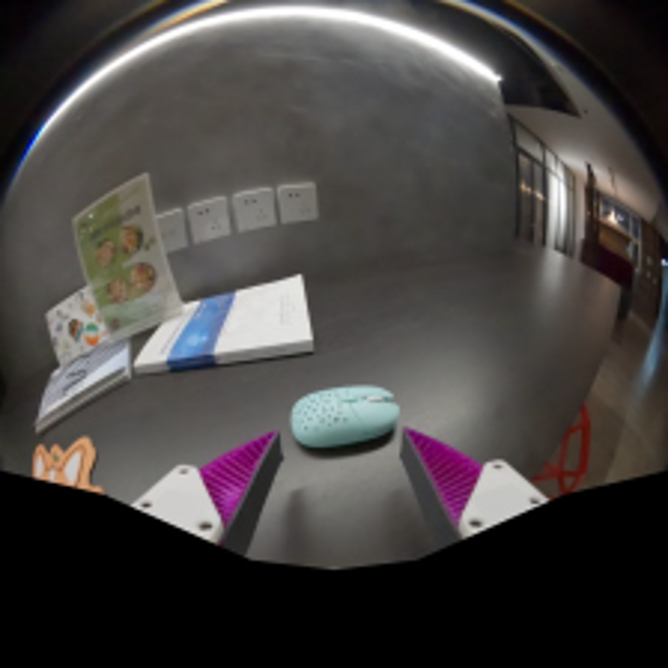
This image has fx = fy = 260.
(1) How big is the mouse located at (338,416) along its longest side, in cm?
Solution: 9.3 centimeters
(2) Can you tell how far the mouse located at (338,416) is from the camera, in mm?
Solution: 220 millimeters
